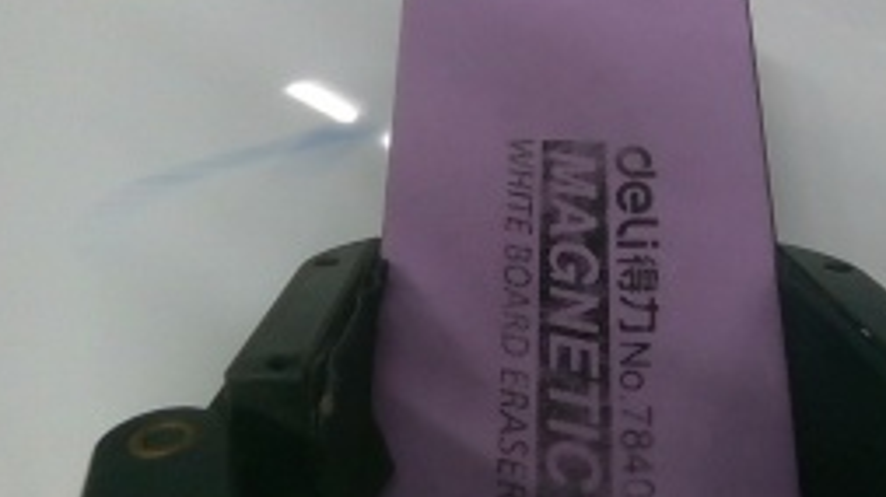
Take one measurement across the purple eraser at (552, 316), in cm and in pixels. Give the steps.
Physical size ~ 4.4 cm
Opposite edges: (383, 316), (779, 316)
Apparent size = 779 - 383 = 396 px
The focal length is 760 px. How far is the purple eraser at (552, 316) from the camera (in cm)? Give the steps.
Distance = focal length * physical size / apparent size = 760 * 4.4 / 396 = 8.4 cm
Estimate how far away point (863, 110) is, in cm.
13.4
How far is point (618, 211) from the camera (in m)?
0.088
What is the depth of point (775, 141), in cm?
13.3
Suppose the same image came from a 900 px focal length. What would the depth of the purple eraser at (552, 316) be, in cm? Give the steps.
Distance = focal length * physical size / apparent size = 900 * 4.4 / 396 = 10.0 cm
